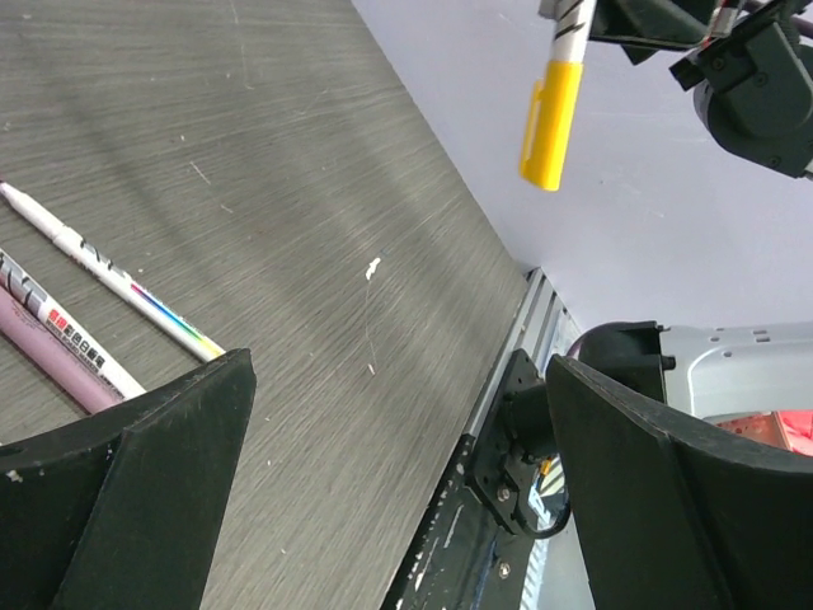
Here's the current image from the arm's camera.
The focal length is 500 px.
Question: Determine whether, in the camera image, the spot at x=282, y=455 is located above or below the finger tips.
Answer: below

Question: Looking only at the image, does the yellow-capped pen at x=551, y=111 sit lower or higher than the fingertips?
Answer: higher

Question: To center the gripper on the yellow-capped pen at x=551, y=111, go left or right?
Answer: right

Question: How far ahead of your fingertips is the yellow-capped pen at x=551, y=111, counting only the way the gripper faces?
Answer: 0.070 m

